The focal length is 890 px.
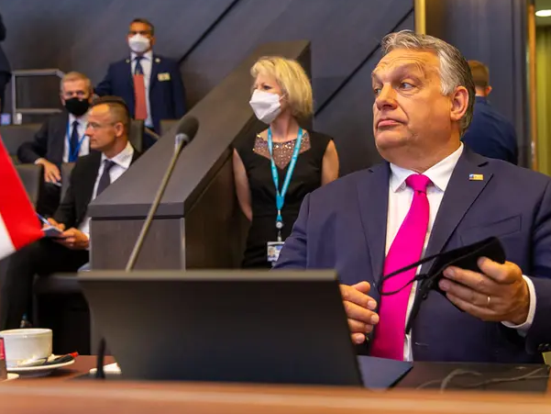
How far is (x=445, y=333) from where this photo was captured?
1.75 meters

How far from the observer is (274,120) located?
385 cm

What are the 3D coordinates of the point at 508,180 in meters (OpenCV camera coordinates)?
(0.49, -0.06, 1.89)

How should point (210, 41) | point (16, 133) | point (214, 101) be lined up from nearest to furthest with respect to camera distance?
point (214, 101) → point (16, 133) → point (210, 41)

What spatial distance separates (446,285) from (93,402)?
93 cm

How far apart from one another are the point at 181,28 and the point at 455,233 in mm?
5950

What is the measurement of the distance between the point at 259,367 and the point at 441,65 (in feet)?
3.74

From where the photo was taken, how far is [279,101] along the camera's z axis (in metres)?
3.85

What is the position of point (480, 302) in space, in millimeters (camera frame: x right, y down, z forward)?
(340, 158, 1489)

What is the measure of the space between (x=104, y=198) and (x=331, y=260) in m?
1.54

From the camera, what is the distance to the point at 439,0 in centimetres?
676

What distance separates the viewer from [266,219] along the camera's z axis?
3619 millimetres

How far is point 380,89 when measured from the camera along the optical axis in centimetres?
204

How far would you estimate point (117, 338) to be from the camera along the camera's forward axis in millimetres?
1148

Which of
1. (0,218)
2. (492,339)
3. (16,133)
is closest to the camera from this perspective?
(0,218)

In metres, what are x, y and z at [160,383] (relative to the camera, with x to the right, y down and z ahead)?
(-0.09, 0.14, 0.70)

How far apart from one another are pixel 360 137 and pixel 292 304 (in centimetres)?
565

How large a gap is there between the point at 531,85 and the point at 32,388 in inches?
251

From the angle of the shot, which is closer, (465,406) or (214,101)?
(465,406)

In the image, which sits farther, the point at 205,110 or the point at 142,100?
the point at 142,100

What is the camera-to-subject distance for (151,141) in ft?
18.7

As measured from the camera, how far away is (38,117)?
7514 mm

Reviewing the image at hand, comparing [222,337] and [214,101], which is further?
[214,101]
